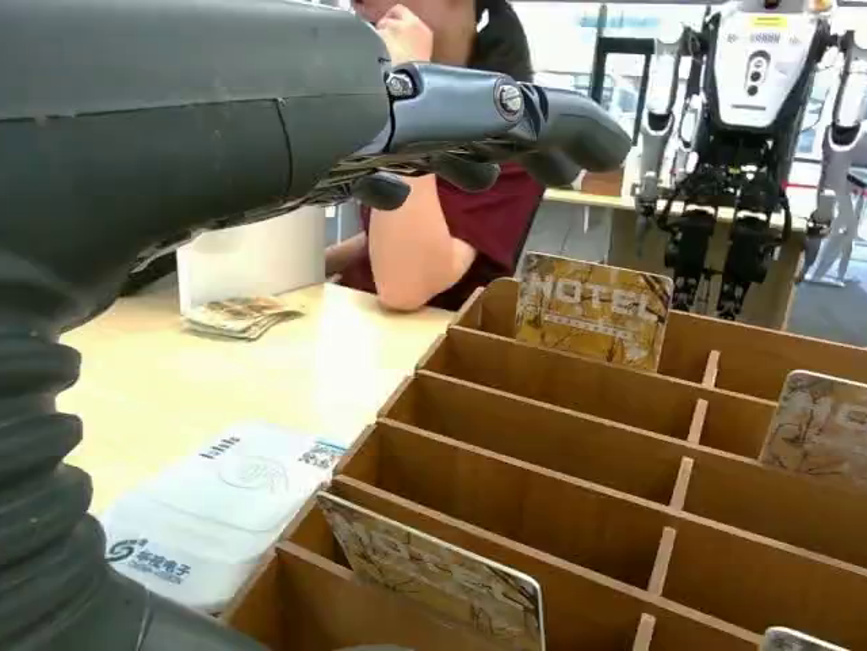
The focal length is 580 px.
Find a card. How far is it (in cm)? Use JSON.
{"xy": [589, 305], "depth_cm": 23.2}
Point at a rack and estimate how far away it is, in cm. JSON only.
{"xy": [618, 461], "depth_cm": 20.6}
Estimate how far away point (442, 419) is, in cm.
23.5
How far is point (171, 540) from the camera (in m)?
0.259
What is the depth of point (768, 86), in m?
2.118
